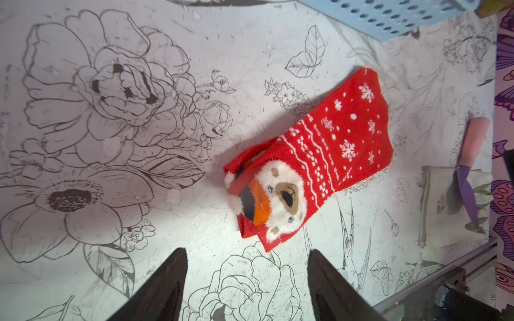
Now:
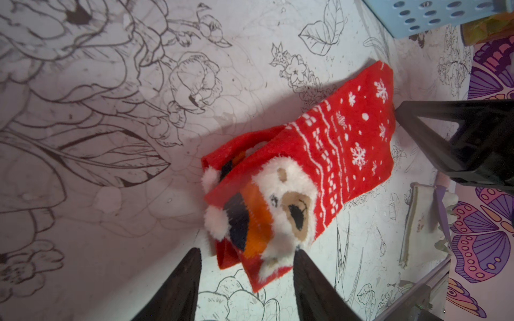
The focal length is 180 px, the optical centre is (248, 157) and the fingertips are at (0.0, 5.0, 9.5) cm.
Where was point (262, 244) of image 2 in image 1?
[265, 217]
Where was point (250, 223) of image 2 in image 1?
[256, 204]
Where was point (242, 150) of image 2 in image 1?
[249, 158]
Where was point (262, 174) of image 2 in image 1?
[261, 173]
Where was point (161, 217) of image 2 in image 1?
[202, 205]
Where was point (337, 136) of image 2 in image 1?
[321, 139]
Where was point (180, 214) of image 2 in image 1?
[214, 203]
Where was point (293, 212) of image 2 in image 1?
[284, 195]
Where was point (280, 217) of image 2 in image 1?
[274, 199]
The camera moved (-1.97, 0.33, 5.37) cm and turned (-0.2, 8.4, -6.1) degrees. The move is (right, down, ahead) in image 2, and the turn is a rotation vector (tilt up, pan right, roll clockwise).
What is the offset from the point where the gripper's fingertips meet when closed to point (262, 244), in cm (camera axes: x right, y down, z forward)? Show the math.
Match in image 1: (265, 217)
Lens distortion: small
Without the rotation = (265, 217) rotated by (0.2, -8.4, 6.1) degrees = (232, 216)
Parallax in x = 232 - 262 = -30 px
Pixels from centre = 232 - 248 = -16 px
Depth = (focal length * move right - pixels from centre * move ahead) / parallax = (180 * (-1.97) - (-16) * 5.37) / (-30) = (-354.6 - (-85.92)) / (-30) = -268.68 / (-30) = 9.0 cm
Right of the camera ≈ 0.7 cm
Down from the camera ≈ 4.1 cm
Offset = (right, down, depth) - fingertips = (0.7, 4.1, 9.0) - (0.0, 5.0, 9.5) = (0.7, -0.9, -0.5) cm
Between the fingers? maybe
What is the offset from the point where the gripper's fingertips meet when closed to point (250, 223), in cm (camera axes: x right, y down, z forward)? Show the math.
Match in image 1: (256, 204)
Lens distortion: small
Without the rotation = (256, 204) rotated by (0.2, -8.4, 6.1) degrees = (225, 203)
Parallax in x = 225 - 250 = -25 px
Pixels from centre = 225 - 248 = -23 px
Depth = (focal length * move right - pixels from centre * move ahead) / parallax = (180 * (-1.97) - (-23) * 5.37) / (-25) = (-354.6 - (-123.51)) / (-25) = -231.09 / (-25) = 9.2 cm
Right of the camera ≈ 0.1 cm
Down from the camera ≈ 3.2 cm
Offset = (right, down, depth) - fingertips = (0.1, 3.2, 9.2) - (0.0, 5.0, 9.5) = (0.1, -1.8, -0.3) cm
Between the fingers? maybe
